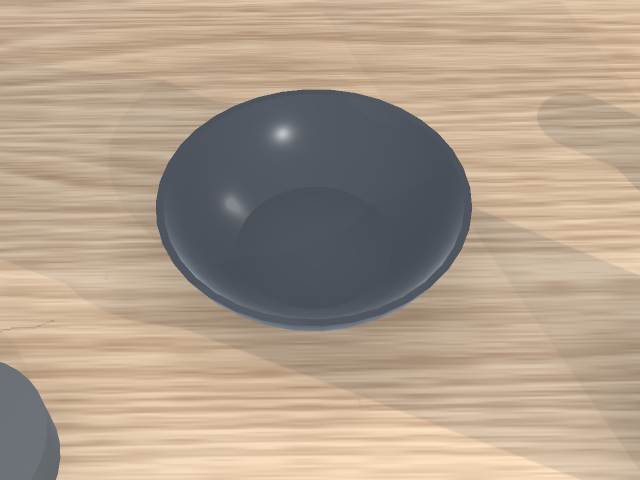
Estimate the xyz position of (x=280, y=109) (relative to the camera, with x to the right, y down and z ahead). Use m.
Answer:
(-0.017, -0.056, 0.383)

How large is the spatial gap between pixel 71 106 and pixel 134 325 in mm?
135

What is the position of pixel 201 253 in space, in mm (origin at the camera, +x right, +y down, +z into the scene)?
(-47, 5, 352)

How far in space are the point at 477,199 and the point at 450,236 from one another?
54 mm

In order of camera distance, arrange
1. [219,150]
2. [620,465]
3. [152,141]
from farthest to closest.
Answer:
[152,141] → [219,150] → [620,465]

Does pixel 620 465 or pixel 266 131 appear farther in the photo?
pixel 266 131

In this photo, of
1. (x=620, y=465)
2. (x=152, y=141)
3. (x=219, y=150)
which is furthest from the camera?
(x=152, y=141)

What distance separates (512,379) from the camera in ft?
1.09

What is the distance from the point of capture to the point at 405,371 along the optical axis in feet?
1.10

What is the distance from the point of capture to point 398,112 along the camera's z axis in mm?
374

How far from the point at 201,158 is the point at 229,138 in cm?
1.6

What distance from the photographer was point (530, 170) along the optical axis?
1.313 feet

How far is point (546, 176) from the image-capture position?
1.305ft

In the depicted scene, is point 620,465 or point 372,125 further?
point 372,125

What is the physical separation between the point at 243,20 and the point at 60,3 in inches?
3.97

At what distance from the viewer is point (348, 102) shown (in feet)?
1.25

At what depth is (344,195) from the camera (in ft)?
1.27

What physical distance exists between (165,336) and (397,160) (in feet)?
0.40

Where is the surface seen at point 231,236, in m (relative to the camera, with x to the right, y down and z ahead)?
(-0.037, -0.001, 0.370)

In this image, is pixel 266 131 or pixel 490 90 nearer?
pixel 266 131

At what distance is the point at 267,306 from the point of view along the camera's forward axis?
0.34m

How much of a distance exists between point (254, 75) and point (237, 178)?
0.272 ft

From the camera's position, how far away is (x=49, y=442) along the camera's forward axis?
30.2cm
